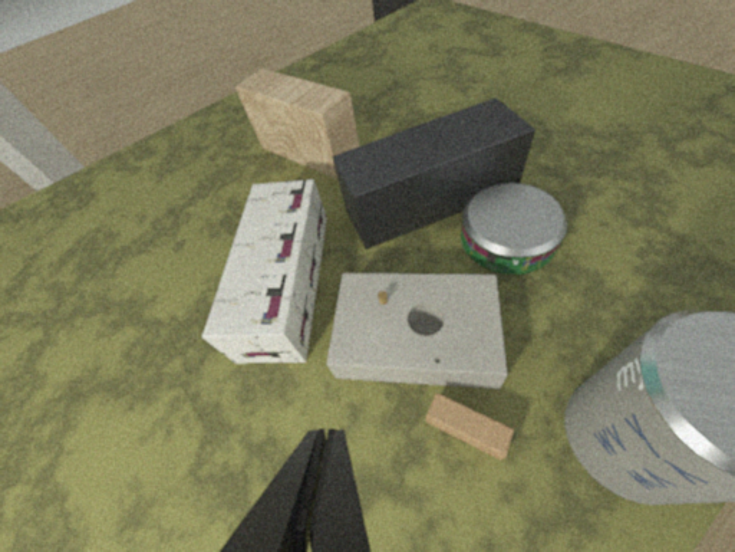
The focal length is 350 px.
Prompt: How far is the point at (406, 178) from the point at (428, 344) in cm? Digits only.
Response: 13.8

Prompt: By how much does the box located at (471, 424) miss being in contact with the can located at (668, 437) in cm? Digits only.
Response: 3.6

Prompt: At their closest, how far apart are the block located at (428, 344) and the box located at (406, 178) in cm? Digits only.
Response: 4.9

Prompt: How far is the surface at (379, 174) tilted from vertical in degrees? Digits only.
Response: 90

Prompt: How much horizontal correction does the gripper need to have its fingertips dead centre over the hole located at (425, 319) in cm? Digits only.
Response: 10.9

